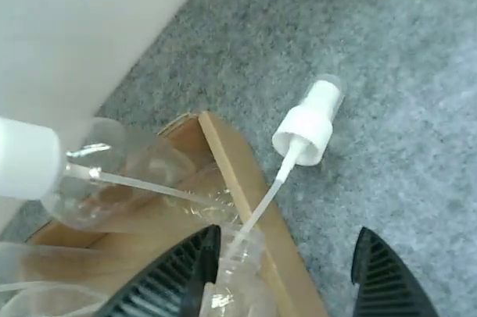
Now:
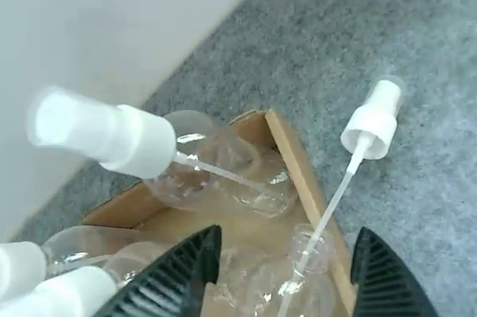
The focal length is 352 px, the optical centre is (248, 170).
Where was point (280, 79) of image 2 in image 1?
[226, 79]
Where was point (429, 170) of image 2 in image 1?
[385, 167]
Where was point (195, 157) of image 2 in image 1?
[99, 169]
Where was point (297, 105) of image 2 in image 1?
[244, 106]
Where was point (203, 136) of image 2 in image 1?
[109, 146]
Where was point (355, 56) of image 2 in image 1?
[301, 48]
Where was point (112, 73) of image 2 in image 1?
[48, 85]
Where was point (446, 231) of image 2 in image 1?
[407, 234]
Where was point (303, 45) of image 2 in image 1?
[249, 41]
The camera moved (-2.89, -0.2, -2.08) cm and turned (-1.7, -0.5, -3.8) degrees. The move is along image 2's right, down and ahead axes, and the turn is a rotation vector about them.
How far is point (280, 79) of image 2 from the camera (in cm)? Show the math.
In image 1: (226, 79)
Lens distortion: small
Corrected for the turn = (226, 79) rotated by (1.7, 0.5, 3.8) degrees = (235, 67)
Shift in x = 235 − 280 = -45 px
Pixels from centre = 235 − 248 = -13 px
Depth = (focal length × move right − pixels from centre × move ahead) ÷ shift = (352 × (-2.89) − (-13) × (-2.08)) ÷ (-45) = (-1017.28 − 27.04) ÷ (-45) = -1044.32 ÷ (-45) = 23.2 cm
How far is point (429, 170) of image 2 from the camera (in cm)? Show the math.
In image 1: (385, 167)
Lens distortion: small
Corrected for the turn = (385, 167) rotated by (1.7, 0.5, 3.8) degrees = (389, 166)
Shift in x = 389 − 429 = -40 px
Pixels from centre = 389 − 248 = 141 px
Depth = (focal length × move right − pixels from centre × move ahead) ÷ shift = (352 × (-2.89) − 141 × (-2.08)) ÷ (-40) = (-1017.28 − (-293.28)) ÷ (-40) = -724 ÷ (-40) = 18.1 cm
